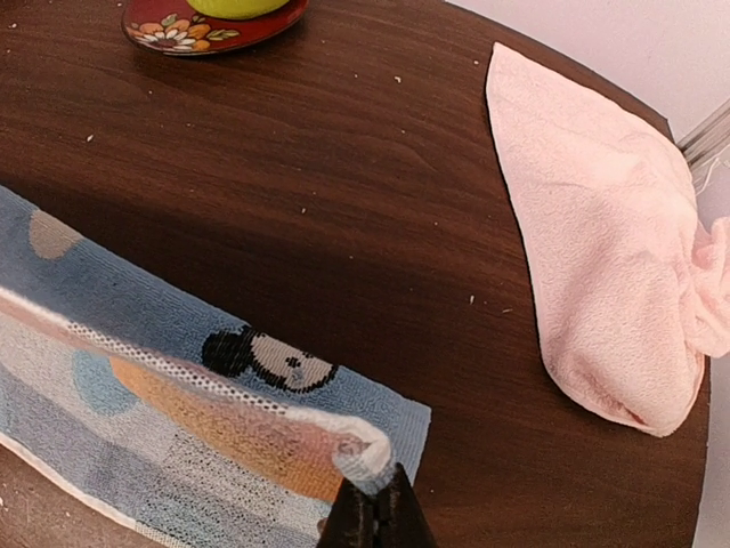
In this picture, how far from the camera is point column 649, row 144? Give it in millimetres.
303 millimetres
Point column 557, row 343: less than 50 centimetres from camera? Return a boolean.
true
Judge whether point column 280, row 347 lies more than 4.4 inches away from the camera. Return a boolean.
true
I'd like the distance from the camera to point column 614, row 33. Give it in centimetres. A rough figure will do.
30 centimetres
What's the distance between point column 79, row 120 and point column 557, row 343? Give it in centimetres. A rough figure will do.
34 centimetres
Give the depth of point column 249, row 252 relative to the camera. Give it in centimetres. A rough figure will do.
20 centimetres
